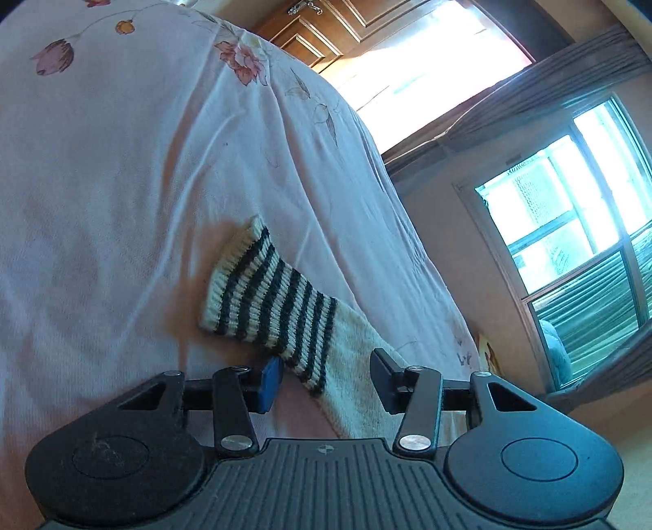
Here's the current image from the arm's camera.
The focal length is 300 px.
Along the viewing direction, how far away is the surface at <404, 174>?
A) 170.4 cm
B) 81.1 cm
A) 170.4 cm
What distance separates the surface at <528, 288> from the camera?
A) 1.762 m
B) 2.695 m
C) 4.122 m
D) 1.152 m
A) 1.762 m
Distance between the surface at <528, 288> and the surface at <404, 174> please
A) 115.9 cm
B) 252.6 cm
A) 115.9 cm
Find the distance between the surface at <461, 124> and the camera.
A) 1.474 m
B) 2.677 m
A) 1.474 m
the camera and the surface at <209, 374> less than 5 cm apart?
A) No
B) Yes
A) No
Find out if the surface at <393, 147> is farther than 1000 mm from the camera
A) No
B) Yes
B) Yes
